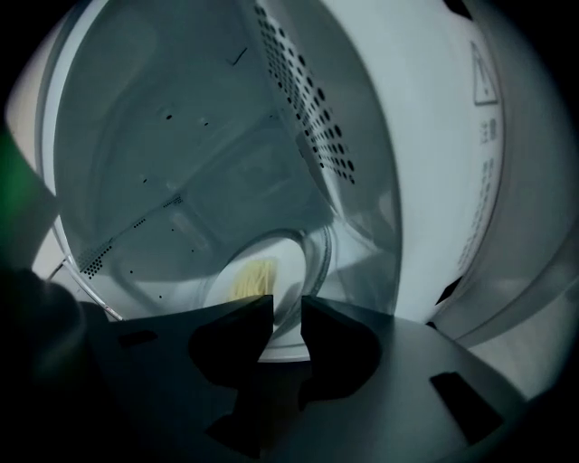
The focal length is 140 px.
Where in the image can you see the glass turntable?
(319,257)

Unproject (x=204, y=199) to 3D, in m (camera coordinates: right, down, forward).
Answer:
(-0.180, -0.069, 0.265)

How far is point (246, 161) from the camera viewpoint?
0.23 m

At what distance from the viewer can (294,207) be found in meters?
0.27

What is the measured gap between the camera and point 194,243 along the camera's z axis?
0.29m

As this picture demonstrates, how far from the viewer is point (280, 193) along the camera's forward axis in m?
0.26

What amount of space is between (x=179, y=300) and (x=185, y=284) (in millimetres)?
38

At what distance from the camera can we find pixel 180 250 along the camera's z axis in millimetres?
259

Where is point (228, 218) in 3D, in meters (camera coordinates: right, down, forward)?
(-0.131, -0.028, 0.289)

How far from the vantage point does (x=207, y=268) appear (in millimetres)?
282

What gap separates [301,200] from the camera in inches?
10.40

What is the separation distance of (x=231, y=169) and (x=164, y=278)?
0.25 m

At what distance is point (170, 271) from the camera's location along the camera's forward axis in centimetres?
22.2

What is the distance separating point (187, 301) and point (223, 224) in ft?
0.59
